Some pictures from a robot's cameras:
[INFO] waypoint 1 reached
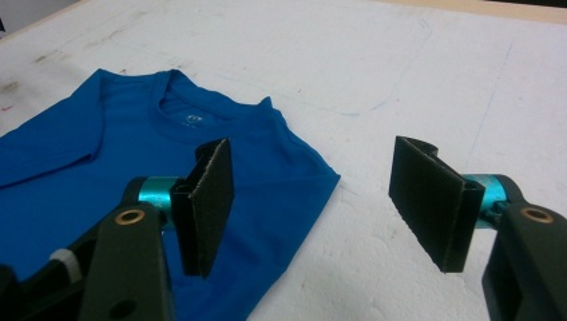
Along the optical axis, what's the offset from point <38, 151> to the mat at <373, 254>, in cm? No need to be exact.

-10

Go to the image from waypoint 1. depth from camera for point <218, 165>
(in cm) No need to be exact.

9

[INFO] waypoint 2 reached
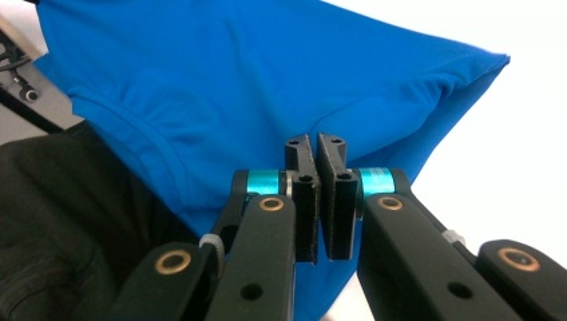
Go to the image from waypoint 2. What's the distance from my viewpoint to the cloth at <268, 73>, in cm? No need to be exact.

21

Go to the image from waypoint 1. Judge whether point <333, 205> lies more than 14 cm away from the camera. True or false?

true

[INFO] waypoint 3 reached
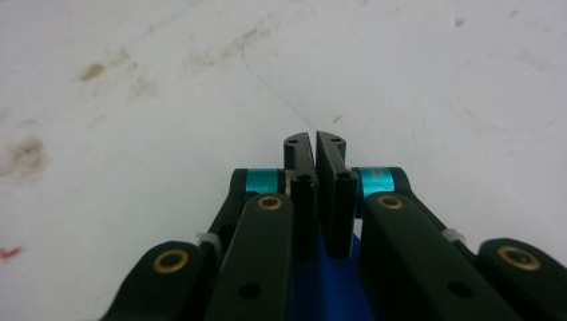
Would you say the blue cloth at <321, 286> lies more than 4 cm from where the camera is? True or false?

true

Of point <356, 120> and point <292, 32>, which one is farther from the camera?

point <292, 32>

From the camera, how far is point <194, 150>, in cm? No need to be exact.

15

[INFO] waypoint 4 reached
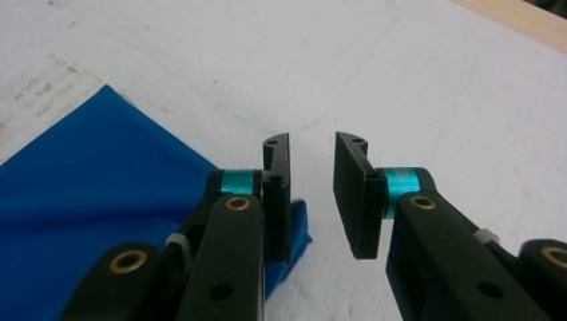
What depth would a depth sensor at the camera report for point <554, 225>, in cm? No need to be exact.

17

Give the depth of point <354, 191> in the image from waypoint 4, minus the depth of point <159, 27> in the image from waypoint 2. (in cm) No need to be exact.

-13

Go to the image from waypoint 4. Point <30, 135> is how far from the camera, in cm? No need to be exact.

18

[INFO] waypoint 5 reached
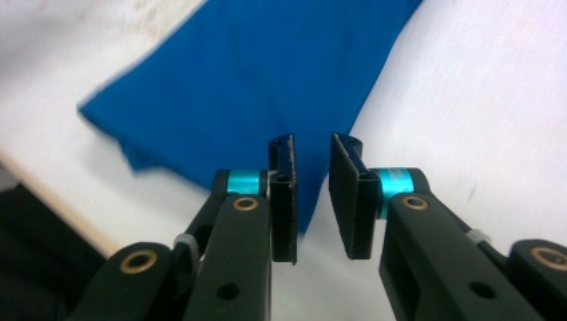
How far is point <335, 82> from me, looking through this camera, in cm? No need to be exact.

17

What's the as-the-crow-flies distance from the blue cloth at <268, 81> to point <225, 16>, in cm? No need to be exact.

8

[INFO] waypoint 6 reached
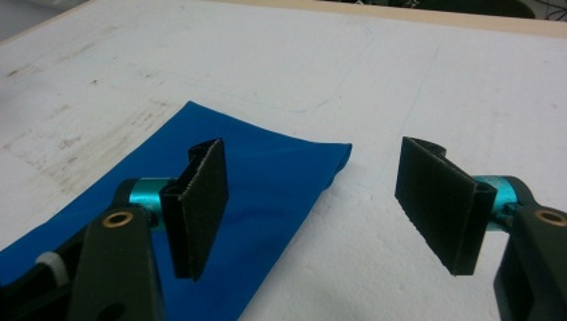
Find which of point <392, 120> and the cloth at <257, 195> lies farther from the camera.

point <392, 120>

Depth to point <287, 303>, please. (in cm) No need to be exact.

16

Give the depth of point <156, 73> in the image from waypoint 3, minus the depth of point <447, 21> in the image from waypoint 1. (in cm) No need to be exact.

-13

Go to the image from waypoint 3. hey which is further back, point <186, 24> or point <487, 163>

point <186, 24>

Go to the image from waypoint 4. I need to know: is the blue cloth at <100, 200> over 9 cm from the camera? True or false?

true

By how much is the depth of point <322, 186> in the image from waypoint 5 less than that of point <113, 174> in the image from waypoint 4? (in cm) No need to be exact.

3

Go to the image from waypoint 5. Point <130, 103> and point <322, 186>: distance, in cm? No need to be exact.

15

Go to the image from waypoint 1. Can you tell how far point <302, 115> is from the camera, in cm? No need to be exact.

25

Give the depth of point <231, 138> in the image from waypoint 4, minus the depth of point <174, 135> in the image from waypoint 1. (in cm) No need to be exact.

-7

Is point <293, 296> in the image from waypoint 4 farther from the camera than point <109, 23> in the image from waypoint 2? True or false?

false

